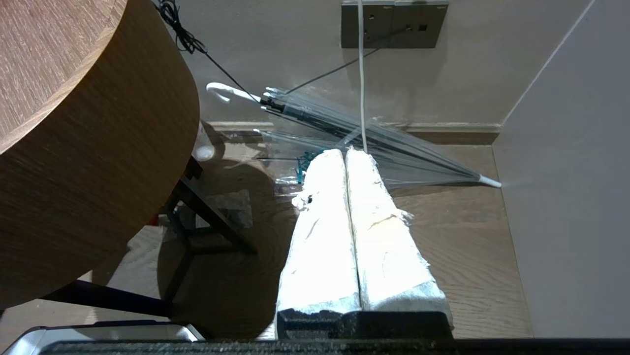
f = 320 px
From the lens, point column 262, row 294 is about 75 centimetres away.
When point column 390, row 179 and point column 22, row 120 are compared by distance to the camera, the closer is point column 22, row 120.
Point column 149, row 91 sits 29 centimetres from the camera.
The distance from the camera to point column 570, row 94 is 54 centimetres.
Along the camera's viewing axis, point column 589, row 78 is 50 centimetres out.
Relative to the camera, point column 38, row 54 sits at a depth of 24 centimetres.
